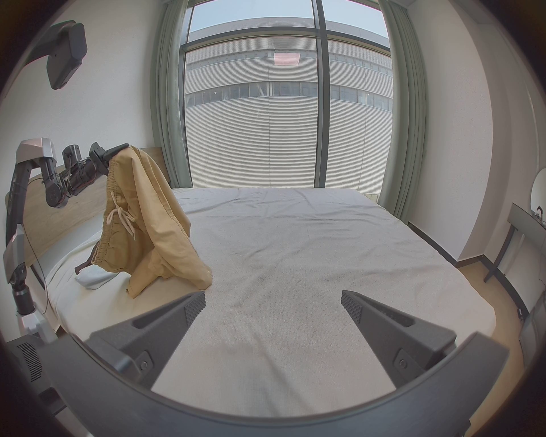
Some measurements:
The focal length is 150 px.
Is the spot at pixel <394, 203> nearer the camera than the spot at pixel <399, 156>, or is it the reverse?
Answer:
The spot at pixel <399, 156>.
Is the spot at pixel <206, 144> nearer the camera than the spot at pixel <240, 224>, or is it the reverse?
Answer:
The spot at pixel <240, 224>.
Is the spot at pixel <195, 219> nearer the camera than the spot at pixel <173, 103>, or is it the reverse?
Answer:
The spot at pixel <195, 219>.
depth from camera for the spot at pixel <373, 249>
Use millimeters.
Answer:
Depth: 507 mm.
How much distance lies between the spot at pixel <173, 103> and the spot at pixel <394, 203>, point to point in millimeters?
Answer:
About 2449 mm.
